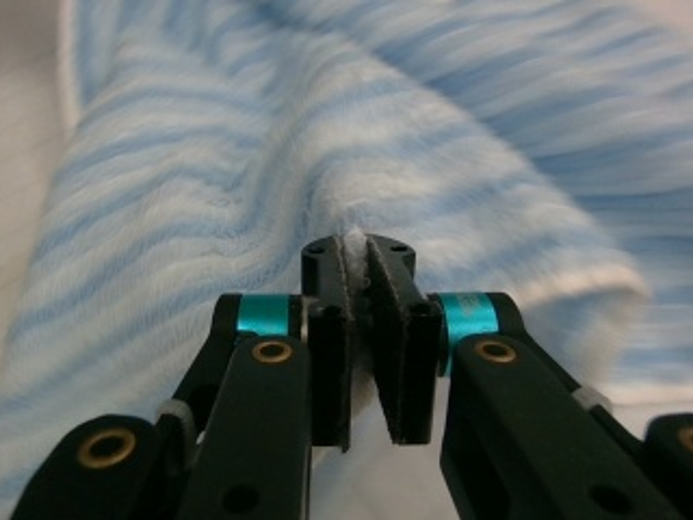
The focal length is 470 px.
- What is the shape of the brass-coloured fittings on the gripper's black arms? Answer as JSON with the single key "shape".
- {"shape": "round"}
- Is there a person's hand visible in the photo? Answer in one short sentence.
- No, there is no person's hand in view.
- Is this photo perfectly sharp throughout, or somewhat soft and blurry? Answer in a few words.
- Somewhat soft and blurry
- Which is further off, the spot at pixel column 462, row 499 or the towel @ column 258, row 196?
- The towel @ column 258, row 196.
